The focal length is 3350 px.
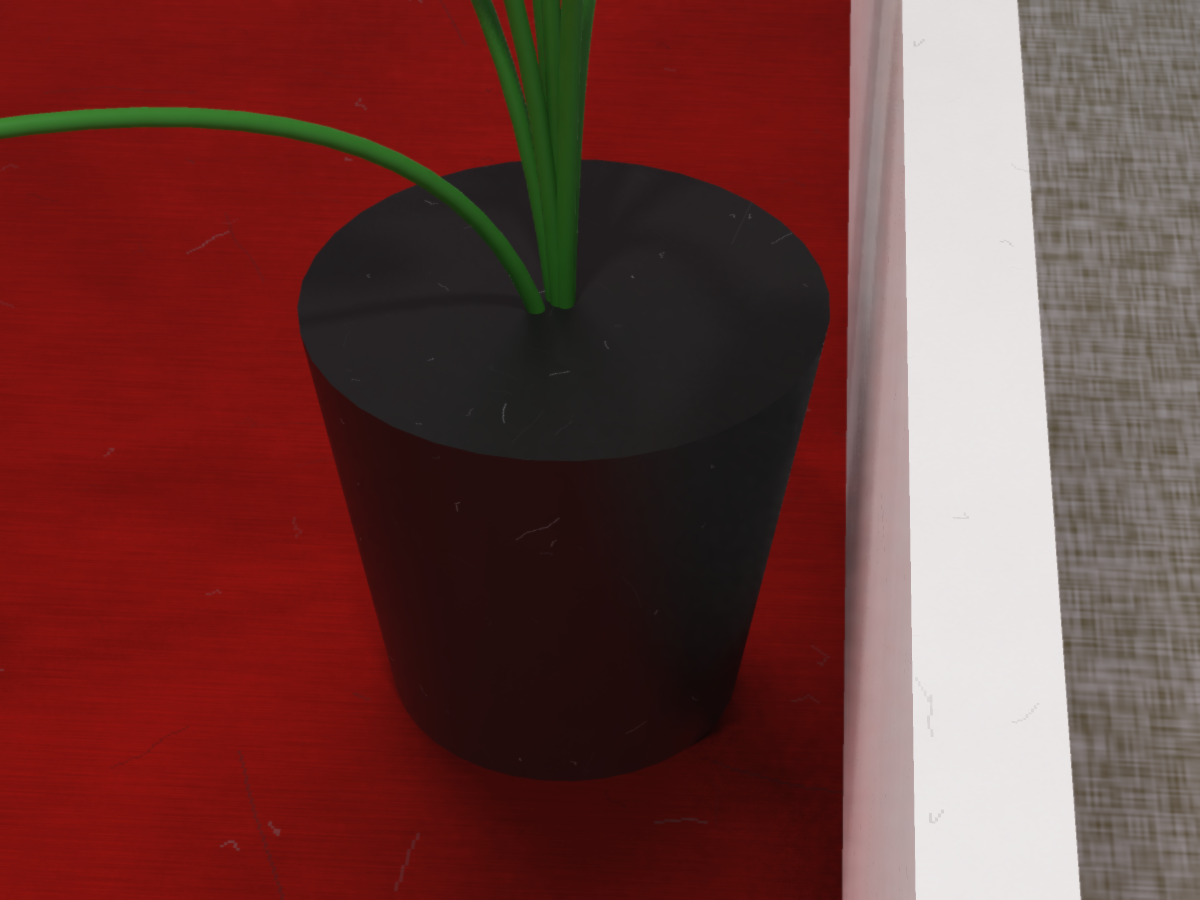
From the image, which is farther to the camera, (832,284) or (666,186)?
(832,284)

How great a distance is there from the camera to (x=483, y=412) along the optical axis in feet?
2.29

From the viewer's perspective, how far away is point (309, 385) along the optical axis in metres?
0.88

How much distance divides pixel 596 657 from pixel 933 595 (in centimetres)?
28.0

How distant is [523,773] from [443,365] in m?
0.10

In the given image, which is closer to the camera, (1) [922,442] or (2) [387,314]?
(1) [922,442]

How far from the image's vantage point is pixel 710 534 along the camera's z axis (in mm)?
715

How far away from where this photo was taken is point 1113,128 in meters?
2.75

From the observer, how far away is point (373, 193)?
956mm

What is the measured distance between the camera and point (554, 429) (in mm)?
692

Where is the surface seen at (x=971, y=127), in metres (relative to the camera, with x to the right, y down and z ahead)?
(0.061, -0.053, 0.551)

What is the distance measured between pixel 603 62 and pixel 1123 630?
1.29 metres

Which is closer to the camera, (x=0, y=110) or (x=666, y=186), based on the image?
(x=666, y=186)

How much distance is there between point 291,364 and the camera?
889 mm

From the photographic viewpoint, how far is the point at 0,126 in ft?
2.08

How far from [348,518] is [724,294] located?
0.15 metres

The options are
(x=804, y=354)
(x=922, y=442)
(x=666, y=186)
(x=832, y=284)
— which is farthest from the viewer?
(x=832, y=284)

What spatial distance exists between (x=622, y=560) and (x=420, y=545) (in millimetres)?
44

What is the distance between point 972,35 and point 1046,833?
0.20 m

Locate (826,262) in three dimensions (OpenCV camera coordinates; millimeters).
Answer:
(63, -52, 929)

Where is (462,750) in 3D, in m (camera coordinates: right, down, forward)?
(-0.031, 0.068, 0.763)

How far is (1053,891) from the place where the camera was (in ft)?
1.34

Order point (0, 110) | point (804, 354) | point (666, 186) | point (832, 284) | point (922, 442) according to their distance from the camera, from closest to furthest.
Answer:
point (922, 442)
point (804, 354)
point (666, 186)
point (832, 284)
point (0, 110)
